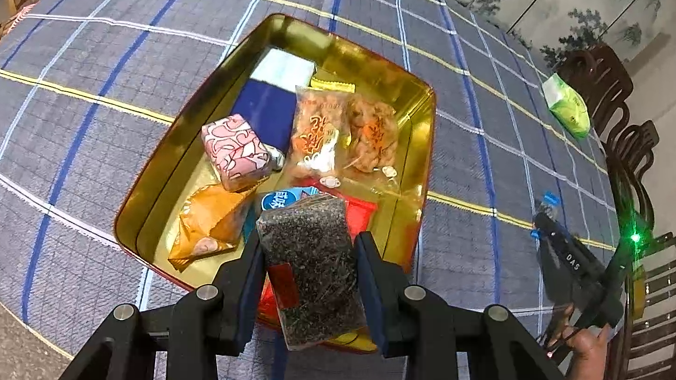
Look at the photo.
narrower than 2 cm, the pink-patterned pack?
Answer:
no
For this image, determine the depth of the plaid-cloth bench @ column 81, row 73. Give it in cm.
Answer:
21.3
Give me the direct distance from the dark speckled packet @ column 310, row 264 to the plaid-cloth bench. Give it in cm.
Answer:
29.3
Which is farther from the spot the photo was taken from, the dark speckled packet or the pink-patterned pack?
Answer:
pink-patterned pack
